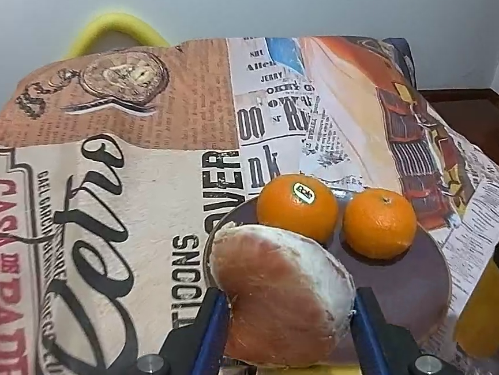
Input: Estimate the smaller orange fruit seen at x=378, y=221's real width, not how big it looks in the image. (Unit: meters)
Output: 0.062
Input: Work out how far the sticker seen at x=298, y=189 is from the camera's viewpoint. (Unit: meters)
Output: 0.272
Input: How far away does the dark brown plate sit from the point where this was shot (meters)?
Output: 0.270
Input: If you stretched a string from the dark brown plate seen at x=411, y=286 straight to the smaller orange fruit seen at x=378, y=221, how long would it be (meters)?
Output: 0.060
